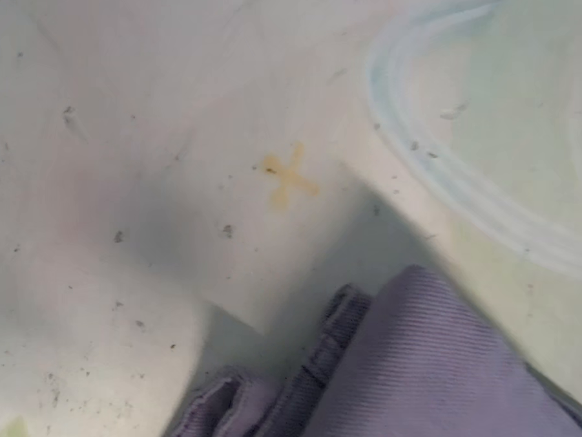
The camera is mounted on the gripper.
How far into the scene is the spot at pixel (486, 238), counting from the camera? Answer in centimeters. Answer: 19.7 cm from the camera.
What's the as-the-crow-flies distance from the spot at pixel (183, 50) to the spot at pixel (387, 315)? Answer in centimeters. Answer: That's roughly 10.4 cm.
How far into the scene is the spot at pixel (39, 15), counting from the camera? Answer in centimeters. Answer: Approximately 13.0 cm.
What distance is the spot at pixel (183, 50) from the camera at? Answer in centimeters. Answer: Depth: 14.8 cm.
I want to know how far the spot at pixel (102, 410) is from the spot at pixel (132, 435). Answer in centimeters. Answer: That's roughly 1.3 cm.
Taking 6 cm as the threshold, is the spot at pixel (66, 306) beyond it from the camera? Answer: yes
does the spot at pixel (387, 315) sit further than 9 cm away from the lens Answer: yes
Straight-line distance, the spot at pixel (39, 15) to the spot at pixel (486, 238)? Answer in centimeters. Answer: It comes to 18.1 cm.
